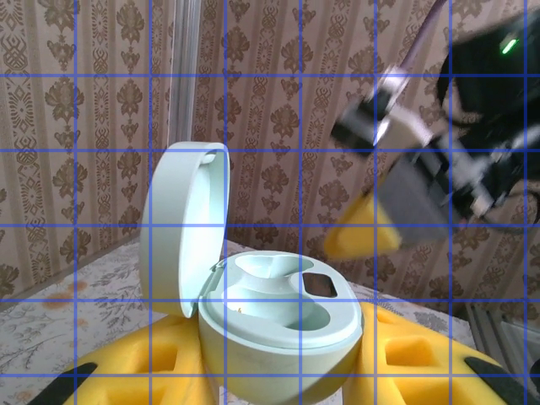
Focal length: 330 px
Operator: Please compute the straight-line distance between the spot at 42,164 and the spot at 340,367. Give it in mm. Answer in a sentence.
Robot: The real-world distance between the spot at 42,164 and the spot at 340,367 is approximately 599 mm.
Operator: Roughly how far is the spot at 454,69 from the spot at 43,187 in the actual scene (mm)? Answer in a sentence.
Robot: The straight-line distance between the spot at 454,69 and the spot at 43,187 is 591 mm.
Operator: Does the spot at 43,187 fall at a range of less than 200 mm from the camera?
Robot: No
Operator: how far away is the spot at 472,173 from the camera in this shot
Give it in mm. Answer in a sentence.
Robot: The distance from the camera to the spot at 472,173 is 213 mm.
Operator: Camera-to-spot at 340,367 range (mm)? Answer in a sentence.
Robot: In this image, the depth of the spot at 340,367 is roughly 66 mm.
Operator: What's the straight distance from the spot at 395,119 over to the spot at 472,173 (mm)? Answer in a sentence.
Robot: The spot at 395,119 and the spot at 472,173 are 72 mm apart.
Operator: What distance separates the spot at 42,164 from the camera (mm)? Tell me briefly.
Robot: The depth of the spot at 42,164 is 519 mm.
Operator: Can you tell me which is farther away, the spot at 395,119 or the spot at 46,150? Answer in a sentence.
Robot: Given the spot at 395,119 and the spot at 46,150, the farther one from the lens is the spot at 46,150.
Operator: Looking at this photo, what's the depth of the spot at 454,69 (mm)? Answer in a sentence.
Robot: Along the camera's viewing axis, the spot at 454,69 is 247 mm out.
